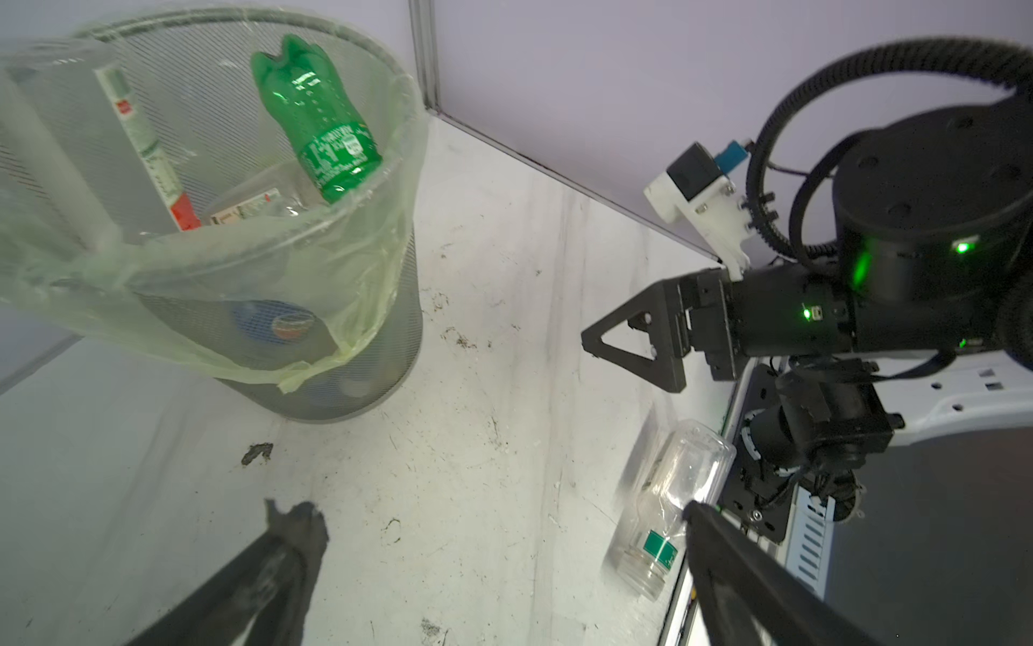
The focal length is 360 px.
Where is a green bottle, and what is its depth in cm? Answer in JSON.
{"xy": [303, 95], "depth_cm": 27.1}
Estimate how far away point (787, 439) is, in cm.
38.3
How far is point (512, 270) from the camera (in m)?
0.55
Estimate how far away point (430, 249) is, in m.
0.56
